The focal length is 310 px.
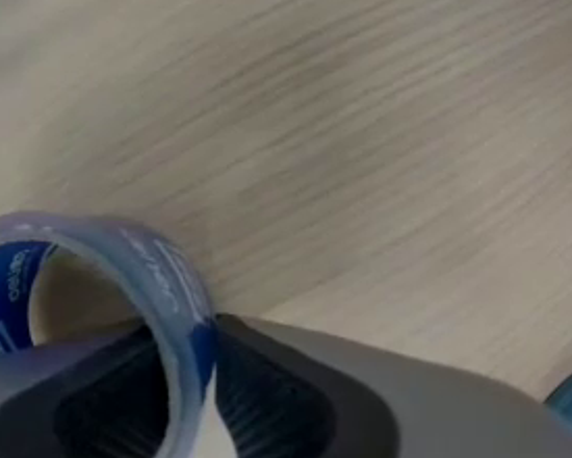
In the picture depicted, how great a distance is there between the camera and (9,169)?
0.110m

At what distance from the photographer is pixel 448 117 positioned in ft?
0.385

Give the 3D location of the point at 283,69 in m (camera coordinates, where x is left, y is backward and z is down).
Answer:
(-0.002, -0.114, -0.062)

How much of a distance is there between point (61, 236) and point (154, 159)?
4.9 centimetres

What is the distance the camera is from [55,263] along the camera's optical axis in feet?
0.363

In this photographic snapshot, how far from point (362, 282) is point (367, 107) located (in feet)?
0.210

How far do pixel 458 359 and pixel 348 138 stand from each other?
0.094 m

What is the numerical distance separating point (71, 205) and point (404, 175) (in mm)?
134

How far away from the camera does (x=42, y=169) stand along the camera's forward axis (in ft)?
0.365

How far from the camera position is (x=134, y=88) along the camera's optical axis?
11.2cm

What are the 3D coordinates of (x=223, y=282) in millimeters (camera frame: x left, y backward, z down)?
(22, -116, 20)

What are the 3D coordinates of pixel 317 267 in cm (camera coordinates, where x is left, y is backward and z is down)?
(-1.1, -11.7, 1.4)

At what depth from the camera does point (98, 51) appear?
4.34 inches

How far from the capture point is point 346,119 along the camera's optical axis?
0.380 ft

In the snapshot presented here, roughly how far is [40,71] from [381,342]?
0.635 ft

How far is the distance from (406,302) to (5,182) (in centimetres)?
18.3

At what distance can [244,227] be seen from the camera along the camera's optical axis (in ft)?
0.379

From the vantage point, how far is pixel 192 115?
113mm
